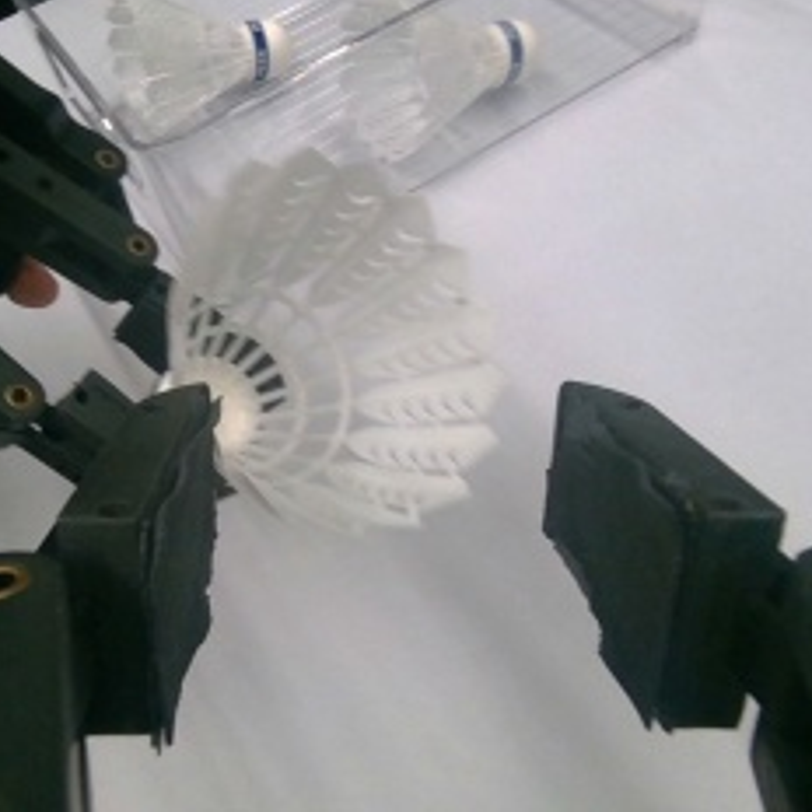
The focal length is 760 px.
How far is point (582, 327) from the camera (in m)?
0.261
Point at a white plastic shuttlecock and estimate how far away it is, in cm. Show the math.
Position in the image: (190, 57)
Edge pixels: (113, 63), (288, 63)
Size in the image = 288 - 113 = 175 px
Real size: about 8.2 cm
Distance from the camera = focal length * real size / size in the image = 760 * 8.2 / 175 = 35.6 cm
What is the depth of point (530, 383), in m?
0.253
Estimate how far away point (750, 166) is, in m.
0.290
